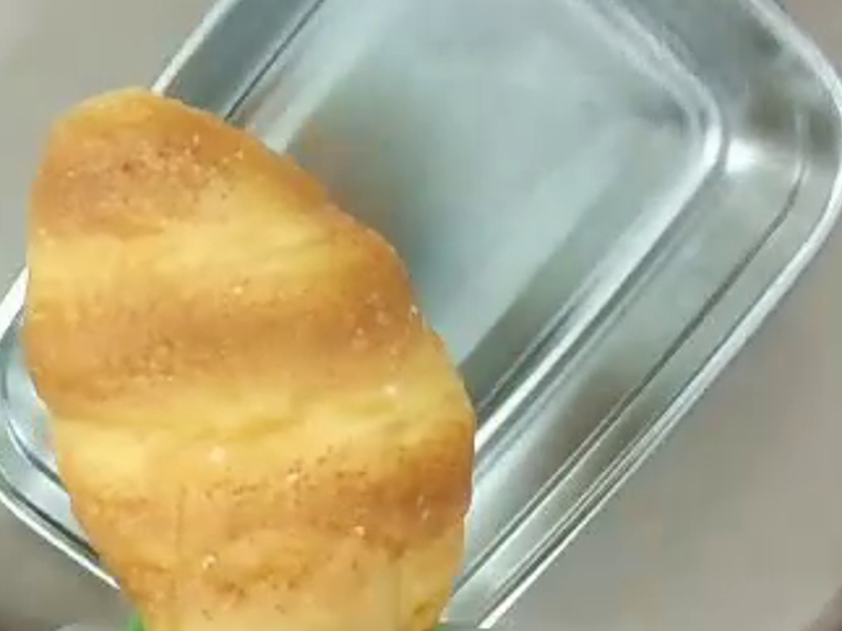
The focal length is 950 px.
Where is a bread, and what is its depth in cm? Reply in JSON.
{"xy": [248, 387], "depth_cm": 10.0}
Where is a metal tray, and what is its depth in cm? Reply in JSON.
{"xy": [527, 74], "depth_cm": 22.2}
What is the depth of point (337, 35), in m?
0.22
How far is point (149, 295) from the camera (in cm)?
10.0
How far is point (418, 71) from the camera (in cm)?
22.4
